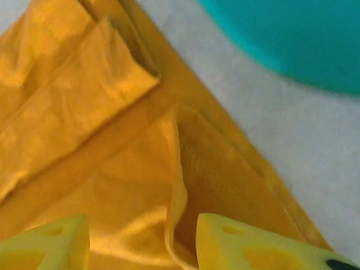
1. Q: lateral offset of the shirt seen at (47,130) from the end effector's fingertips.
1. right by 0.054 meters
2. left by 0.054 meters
2.
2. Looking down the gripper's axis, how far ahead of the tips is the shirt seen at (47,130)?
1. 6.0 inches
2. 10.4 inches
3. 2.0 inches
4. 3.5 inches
4.
